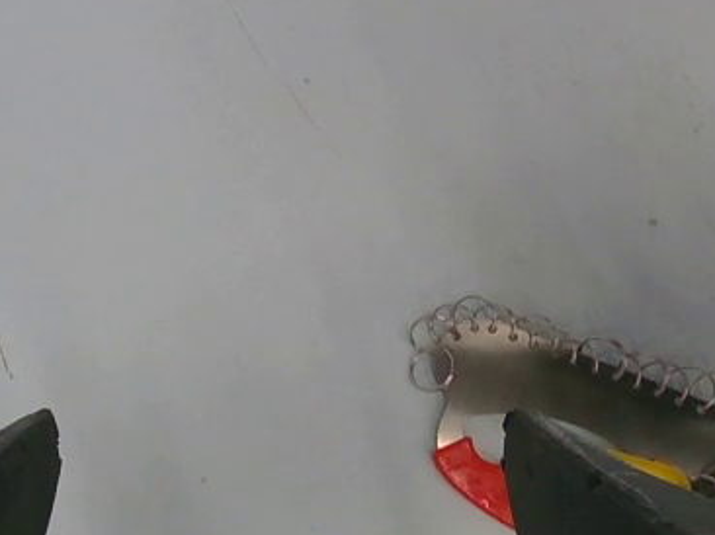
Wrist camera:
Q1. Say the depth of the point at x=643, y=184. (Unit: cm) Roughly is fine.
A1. About 41 cm.

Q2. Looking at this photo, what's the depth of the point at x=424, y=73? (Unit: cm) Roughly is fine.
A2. Looks like 43 cm.

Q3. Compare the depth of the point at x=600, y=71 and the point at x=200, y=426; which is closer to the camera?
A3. It's the point at x=200, y=426.

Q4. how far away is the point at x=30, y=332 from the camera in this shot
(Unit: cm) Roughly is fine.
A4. I'd estimate 37 cm.

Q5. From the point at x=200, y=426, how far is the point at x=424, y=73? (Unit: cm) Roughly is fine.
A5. My estimate is 23 cm.

